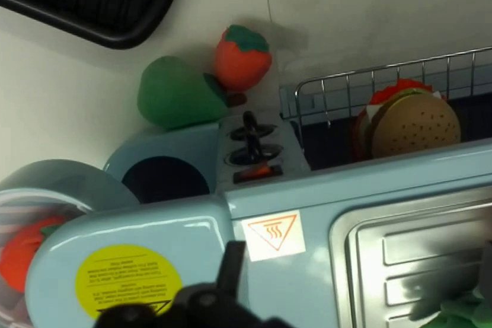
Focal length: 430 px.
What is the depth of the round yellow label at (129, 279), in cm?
26.0
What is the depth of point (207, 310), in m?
0.111
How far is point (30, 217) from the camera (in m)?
0.293
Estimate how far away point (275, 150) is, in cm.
31.6
